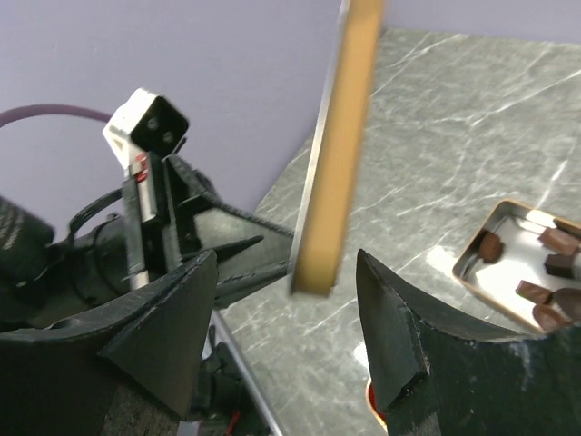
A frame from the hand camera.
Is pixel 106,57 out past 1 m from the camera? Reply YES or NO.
NO
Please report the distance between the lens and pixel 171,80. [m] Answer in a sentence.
Looking through the camera, pixel 171,80 is about 0.616 m away.
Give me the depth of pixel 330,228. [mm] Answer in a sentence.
Looking through the camera, pixel 330,228 is about 107 mm away.
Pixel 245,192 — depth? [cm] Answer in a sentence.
From the viewpoint of this photo, pixel 245,192 is 79.4 cm away.
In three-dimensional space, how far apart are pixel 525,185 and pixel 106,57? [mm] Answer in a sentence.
Measured in 3D, the distance from pixel 525,185 to pixel 106,57 is 639 mm.
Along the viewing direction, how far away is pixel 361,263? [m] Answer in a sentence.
The depth of pixel 361,263 is 0.134 m.
